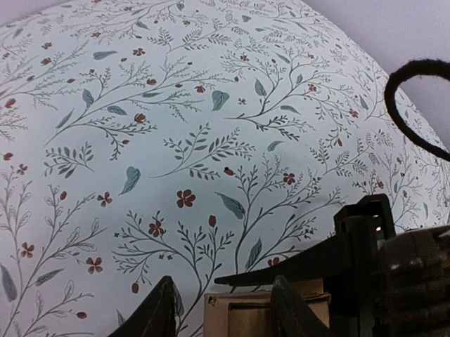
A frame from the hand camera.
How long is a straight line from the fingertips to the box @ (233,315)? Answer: 1.4 centimeters
